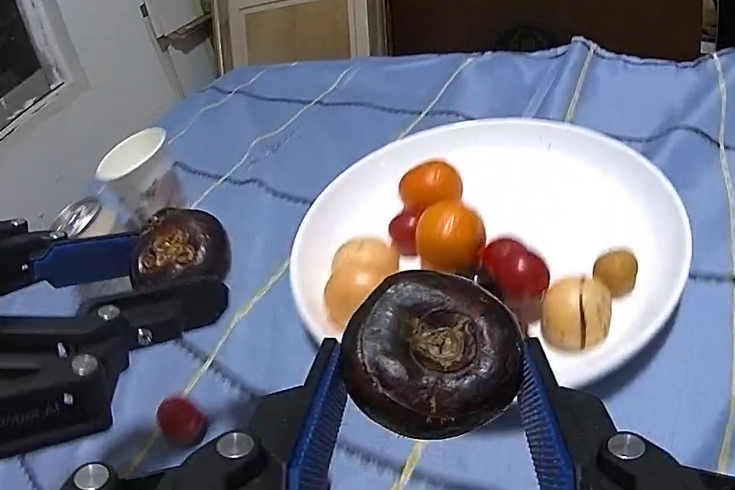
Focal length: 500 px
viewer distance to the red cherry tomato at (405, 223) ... 13.1 inches
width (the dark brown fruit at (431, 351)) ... 1.6 inches
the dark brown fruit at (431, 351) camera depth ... 4.3 inches
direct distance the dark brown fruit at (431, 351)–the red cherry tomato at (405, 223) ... 8.8 inches
